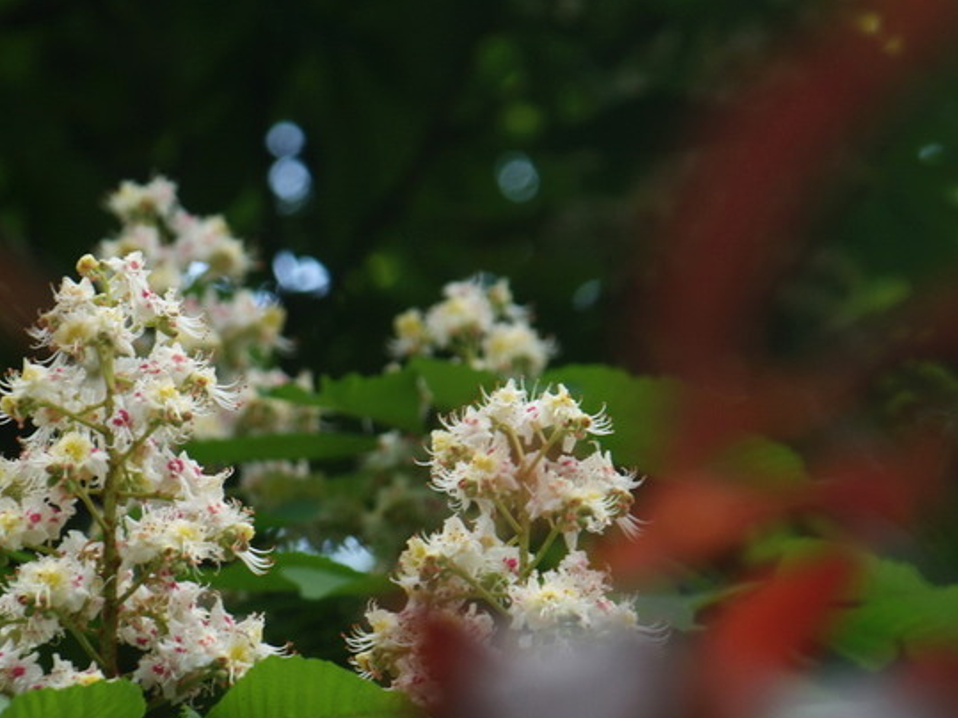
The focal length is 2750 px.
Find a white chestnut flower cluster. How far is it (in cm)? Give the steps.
Pixel: (112, 502)
Endpoints: (109, 676), (116, 260)
Size in the image = √((116 − 109)² + (676 − 260)²) = 416 px
Actual size ≈ 17.3 cm
Distance from the camera = focal length × actual size / size in the image = 2750 × 17.3 / 416 = 114.4 cm
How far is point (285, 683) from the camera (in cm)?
96.3
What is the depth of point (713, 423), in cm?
60.9
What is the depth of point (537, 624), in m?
1.07
